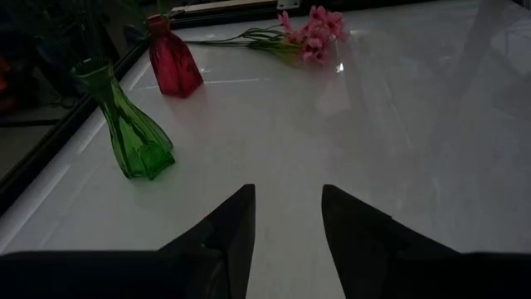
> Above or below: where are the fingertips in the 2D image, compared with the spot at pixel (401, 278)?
The fingertips appear above the spot at pixel (401, 278) in the 2D image.
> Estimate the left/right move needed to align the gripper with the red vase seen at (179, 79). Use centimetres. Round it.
Measured sideways from the fingers, the position of the red vase seen at (179, 79) is 14 centimetres left.
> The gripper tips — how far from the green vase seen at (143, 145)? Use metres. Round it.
Right now, the green vase seen at (143, 145) is 0.23 metres from the gripper tips.
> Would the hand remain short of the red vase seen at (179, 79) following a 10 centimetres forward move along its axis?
yes
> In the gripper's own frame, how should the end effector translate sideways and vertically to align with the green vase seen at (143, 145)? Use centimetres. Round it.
The in-plane displacement from the gripper axis to the green vase seen at (143, 145) amounts to 15 centimetres left and 4 centimetres down.
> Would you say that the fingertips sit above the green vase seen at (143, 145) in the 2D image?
No.
